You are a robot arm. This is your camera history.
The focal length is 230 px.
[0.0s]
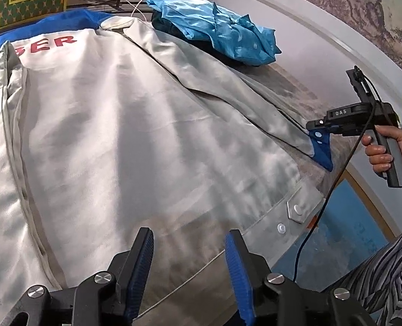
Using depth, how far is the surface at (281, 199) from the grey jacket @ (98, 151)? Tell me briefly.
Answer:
Looks like 20.5 cm.
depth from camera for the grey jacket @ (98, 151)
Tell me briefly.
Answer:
21.5 cm, roughly.
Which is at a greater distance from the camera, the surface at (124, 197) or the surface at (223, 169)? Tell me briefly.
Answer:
The surface at (223, 169) lies farther out.
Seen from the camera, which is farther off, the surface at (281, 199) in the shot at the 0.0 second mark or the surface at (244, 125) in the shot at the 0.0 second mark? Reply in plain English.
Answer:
The surface at (244, 125) in the shot at the 0.0 second mark, by depth.
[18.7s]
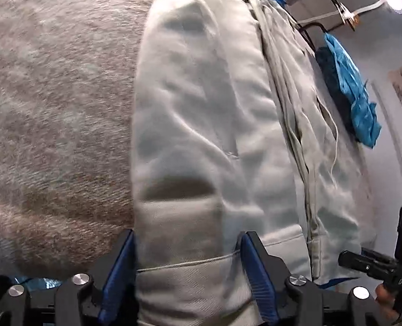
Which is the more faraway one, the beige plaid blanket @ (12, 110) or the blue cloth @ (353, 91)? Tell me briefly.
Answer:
That's the blue cloth.
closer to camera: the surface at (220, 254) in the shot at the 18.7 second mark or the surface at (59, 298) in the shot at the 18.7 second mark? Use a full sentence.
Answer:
The surface at (59, 298) in the shot at the 18.7 second mark is closest.
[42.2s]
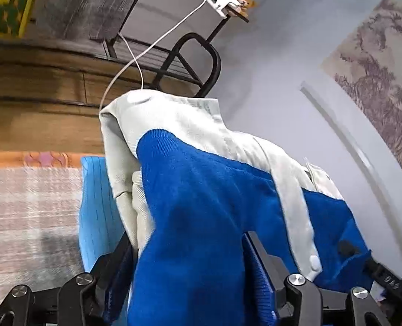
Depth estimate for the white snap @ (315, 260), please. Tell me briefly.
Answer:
About 15.1 cm.
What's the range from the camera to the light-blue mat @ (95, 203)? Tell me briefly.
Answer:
Approximately 10.7 cm.
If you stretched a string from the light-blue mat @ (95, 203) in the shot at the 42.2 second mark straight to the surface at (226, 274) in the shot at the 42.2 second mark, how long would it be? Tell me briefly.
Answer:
Close to 7.3 cm.
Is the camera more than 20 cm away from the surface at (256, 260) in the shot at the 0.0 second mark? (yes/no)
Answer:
no
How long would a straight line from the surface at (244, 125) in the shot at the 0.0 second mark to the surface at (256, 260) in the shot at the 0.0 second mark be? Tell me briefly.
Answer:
About 25.1 cm, straight-line.
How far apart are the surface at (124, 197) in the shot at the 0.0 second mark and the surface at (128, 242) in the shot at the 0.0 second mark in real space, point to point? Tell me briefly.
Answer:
approx 4.2 cm
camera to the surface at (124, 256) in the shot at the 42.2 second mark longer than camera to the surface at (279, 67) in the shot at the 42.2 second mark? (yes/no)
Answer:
no
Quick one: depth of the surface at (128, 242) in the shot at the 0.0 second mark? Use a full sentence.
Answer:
The camera is 16.7 cm from the surface at (128, 242) in the shot at the 0.0 second mark.
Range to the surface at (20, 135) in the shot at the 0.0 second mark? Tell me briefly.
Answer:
19.6 cm from the camera.
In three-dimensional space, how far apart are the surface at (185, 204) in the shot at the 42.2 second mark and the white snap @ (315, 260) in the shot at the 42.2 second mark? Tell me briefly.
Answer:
About 13.0 cm apart.
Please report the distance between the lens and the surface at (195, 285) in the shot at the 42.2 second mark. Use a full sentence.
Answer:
The camera is 7.4 cm from the surface at (195, 285) in the shot at the 42.2 second mark.
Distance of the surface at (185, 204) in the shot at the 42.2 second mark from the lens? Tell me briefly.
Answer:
Roughly 8.5 cm.
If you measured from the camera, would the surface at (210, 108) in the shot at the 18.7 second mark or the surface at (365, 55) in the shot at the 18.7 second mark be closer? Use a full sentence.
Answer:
The surface at (210, 108) in the shot at the 18.7 second mark is in front.
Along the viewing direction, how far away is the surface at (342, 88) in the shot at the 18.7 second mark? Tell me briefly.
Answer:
It's about 49.3 cm away.
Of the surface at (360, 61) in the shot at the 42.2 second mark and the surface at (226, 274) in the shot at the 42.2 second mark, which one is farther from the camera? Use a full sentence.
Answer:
The surface at (360, 61) in the shot at the 42.2 second mark, it's more distant.
